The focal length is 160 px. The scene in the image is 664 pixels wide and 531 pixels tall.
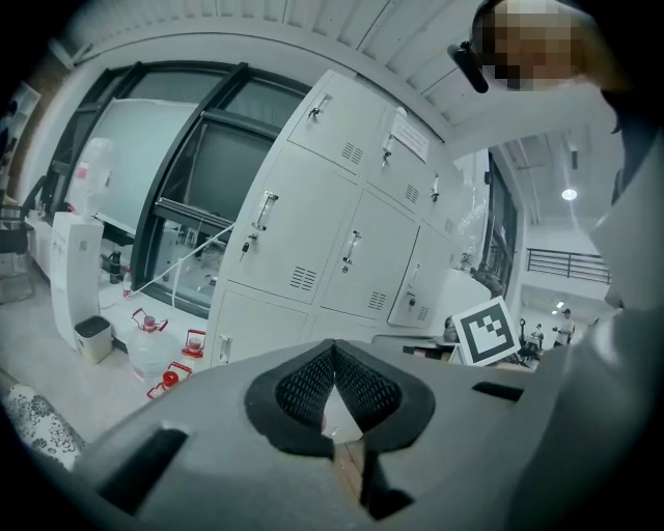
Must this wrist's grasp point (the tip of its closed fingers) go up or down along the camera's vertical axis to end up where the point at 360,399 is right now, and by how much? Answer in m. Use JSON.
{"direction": "down", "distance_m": 0.026}

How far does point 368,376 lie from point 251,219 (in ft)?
1.48

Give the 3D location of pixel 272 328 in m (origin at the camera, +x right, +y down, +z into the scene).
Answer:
(-0.186, 0.206, 0.456)

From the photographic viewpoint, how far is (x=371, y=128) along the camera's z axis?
484 mm

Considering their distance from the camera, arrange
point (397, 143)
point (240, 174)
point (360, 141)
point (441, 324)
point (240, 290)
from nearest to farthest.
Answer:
point (240, 290)
point (360, 141)
point (397, 143)
point (441, 324)
point (240, 174)

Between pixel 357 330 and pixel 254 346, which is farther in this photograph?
pixel 357 330

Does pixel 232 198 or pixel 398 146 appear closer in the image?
pixel 398 146

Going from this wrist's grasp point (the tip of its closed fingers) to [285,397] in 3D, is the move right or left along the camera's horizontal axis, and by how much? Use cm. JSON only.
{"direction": "left", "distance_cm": 2.9}

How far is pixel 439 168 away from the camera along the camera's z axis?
620 mm

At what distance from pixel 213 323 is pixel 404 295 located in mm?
697

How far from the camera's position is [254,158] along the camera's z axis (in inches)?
41.78

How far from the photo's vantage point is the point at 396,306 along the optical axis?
60.1cm

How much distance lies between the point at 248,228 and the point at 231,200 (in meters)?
0.96

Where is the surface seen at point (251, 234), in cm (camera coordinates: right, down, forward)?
(-22.4, -8.0, 40.8)

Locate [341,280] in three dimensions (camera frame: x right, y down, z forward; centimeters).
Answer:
(3.4, 5.7, 51.3)

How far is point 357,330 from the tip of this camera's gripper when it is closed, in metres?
0.50

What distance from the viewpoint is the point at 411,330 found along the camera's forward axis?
658 millimetres

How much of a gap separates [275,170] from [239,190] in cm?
93.0

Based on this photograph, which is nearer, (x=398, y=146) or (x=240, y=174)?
(x=398, y=146)

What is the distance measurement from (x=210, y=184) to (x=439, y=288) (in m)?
1.74

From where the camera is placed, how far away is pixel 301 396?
0.07 metres

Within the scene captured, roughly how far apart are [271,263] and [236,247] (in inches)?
4.38

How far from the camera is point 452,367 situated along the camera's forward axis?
63 millimetres

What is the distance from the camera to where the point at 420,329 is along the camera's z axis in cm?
68.0

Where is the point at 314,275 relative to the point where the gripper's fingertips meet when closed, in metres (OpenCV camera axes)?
(-0.060, -0.016, 0.372)

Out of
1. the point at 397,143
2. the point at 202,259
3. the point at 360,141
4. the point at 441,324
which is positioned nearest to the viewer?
the point at 360,141

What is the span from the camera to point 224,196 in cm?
105.2
